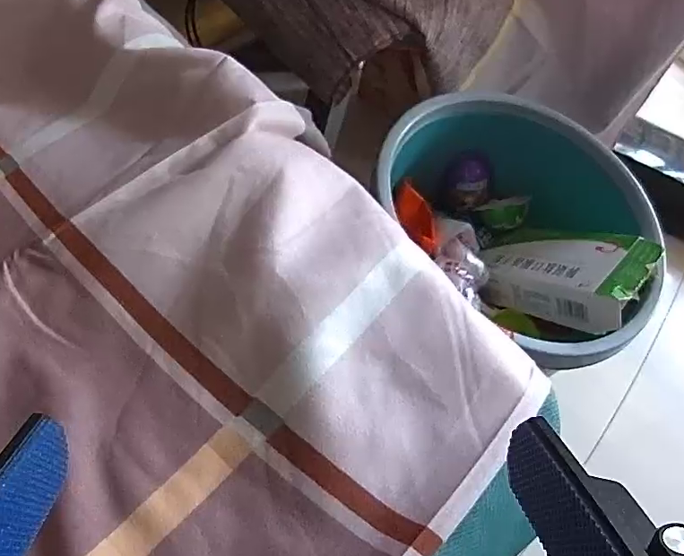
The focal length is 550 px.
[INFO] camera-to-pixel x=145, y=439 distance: 0.198 m
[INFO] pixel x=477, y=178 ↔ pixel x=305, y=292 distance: 0.299 m
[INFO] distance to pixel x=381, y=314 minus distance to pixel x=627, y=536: 0.164 m
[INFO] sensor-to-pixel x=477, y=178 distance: 0.475 m
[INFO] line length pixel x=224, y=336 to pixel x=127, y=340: 0.042 m
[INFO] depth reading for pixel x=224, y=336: 0.220 m
